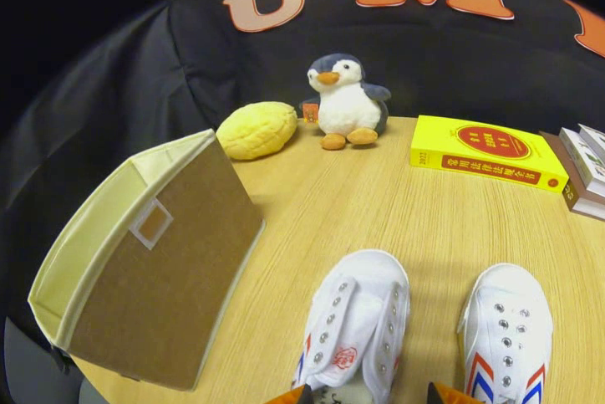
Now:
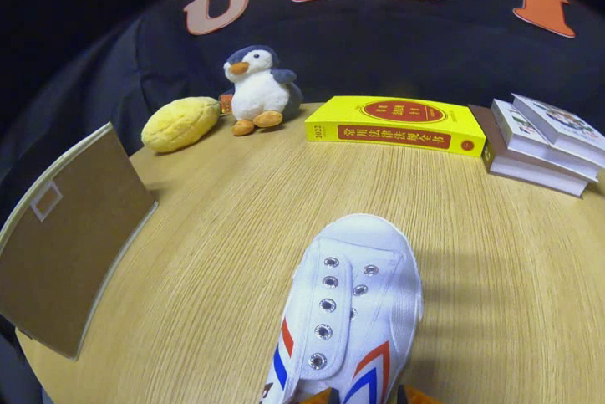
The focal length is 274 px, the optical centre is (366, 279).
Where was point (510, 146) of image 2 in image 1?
[589, 188]
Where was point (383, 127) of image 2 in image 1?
[483, 161]
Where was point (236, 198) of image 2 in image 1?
[363, 226]
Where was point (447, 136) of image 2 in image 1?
[537, 174]
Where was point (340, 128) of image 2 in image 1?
[445, 158]
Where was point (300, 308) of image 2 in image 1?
[489, 344]
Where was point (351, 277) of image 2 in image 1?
[516, 318]
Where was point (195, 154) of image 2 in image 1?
[284, 165]
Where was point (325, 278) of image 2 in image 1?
[501, 320]
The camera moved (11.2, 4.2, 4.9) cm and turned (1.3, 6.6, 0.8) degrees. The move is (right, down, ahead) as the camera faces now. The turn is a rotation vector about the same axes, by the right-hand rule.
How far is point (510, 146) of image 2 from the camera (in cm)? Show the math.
In image 1: (589, 188)
Lens distortion: too large to triangulate
Estimated depth ≈ 29.0 cm
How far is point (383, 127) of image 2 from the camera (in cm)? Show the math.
In image 1: (483, 161)
Lens distortion: too large to triangulate
Estimated depth ≈ 32.7 cm
